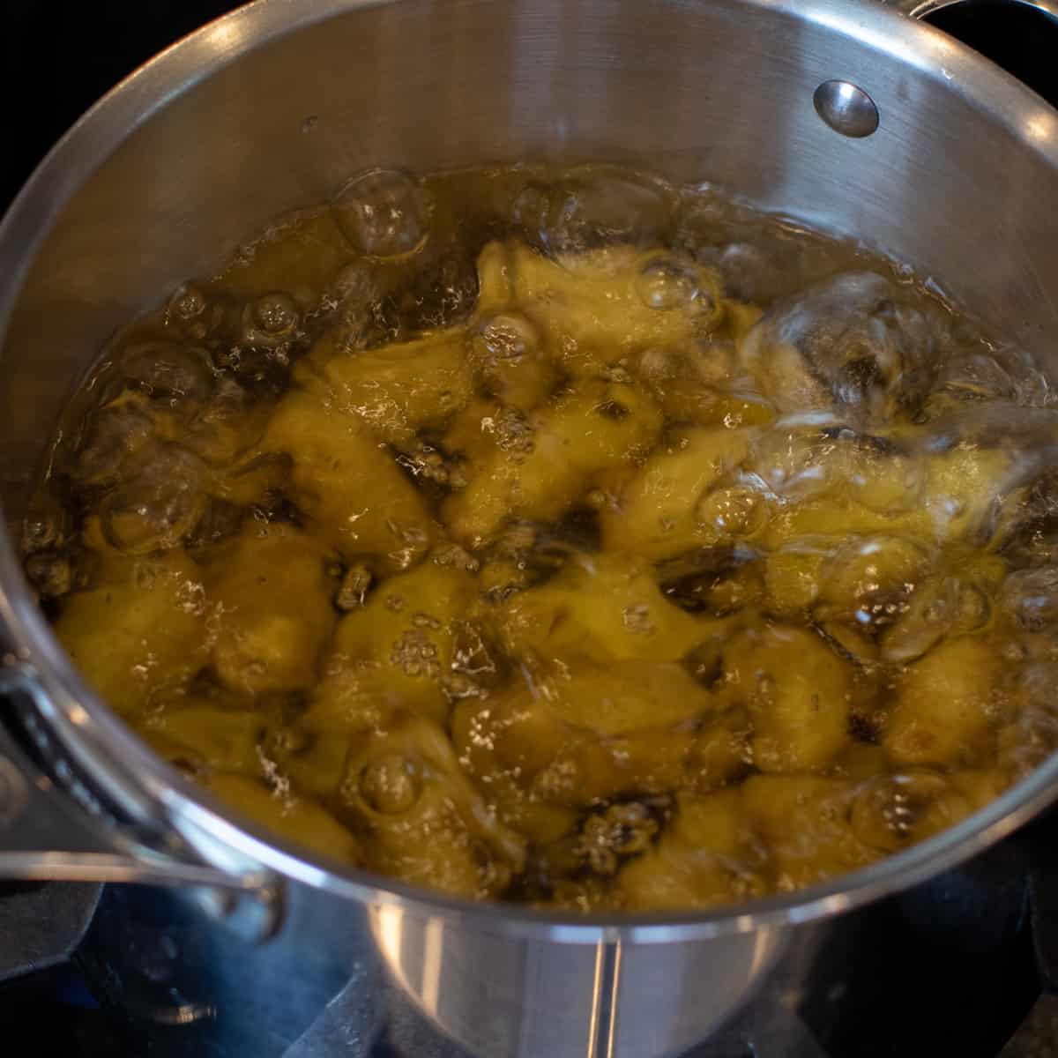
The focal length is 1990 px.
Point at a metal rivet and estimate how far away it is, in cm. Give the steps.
Pixel: (845, 108)
Edges: (816, 88), (876, 128)
Apparent span = sqrt((876 - 816)**2 + (128 - 88)**2) = 72 px
True span ~ 1.7 cm
Depth = focal length * true span / apparent span = 1990 * 1.7 / 72 = 47.0 cm
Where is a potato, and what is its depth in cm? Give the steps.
Pixel: (603, 300)
Edges: (480, 286), (721, 312)
Apparent span = sqrt((721 - 480)**2 + (312 - 286)**2) = 242 px
True span ~ 5.7 cm
Depth = focal length * true span / apparent span = 1990 * 5.7 / 242 = 46.9 cm
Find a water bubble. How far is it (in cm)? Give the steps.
Pixel: (857, 342)
Edges: (777, 303), (931, 376)
Apparent span = sqrt((931 - 777)**2 + (376 - 303)**2) = 170 px
True span ~ 3.9 cm
Depth = focal length * true span / apparent span = 1990 * 3.9 / 170 = 45.7 cm
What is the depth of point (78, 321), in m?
0.438
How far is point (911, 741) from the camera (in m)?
0.402
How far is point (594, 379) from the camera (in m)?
0.454
